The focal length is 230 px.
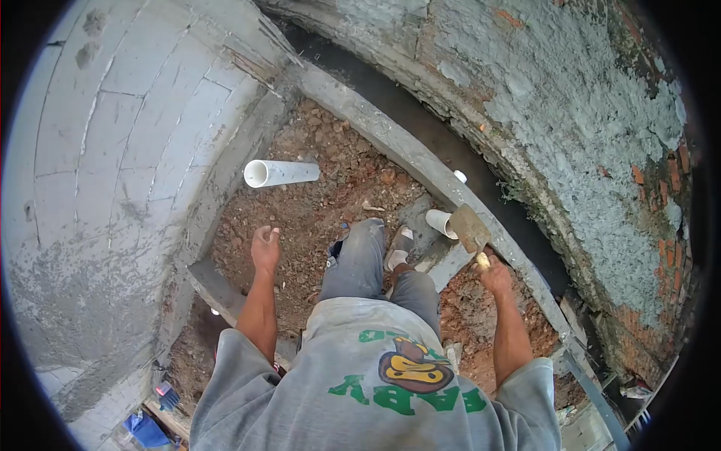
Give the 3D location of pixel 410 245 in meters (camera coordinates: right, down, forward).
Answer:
(0.291, 0.132, 1.180)

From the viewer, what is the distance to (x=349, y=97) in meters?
0.943

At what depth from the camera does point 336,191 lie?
124.7cm

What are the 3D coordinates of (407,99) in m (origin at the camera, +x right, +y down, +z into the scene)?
(0.357, -0.806, 1.376)

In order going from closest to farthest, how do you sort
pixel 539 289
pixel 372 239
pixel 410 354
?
pixel 410 354 < pixel 372 239 < pixel 539 289

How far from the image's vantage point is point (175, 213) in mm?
1016

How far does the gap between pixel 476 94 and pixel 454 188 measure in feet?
1.647

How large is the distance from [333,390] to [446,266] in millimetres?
930

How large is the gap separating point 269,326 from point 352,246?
29.7 centimetres

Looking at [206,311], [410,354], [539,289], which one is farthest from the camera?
[206,311]

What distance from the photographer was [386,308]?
49.9 cm

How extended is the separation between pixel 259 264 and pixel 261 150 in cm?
85.3

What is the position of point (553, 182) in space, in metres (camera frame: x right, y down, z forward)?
(1.068, -0.198, 0.884)

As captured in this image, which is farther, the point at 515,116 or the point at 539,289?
the point at 539,289

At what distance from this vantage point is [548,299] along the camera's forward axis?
3.088 ft

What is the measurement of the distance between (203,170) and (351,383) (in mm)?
1193

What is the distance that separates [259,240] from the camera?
0.514 meters

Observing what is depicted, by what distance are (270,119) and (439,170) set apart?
829 millimetres

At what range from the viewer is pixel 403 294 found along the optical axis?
651 mm

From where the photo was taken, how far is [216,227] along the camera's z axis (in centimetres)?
126.7

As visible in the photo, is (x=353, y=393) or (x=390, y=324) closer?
(x=353, y=393)

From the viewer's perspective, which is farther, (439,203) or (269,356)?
(439,203)

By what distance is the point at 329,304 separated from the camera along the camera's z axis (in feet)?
1.601
